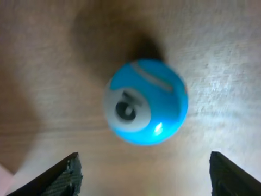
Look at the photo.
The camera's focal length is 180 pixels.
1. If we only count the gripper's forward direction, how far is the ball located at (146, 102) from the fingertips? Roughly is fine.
2 centimeters
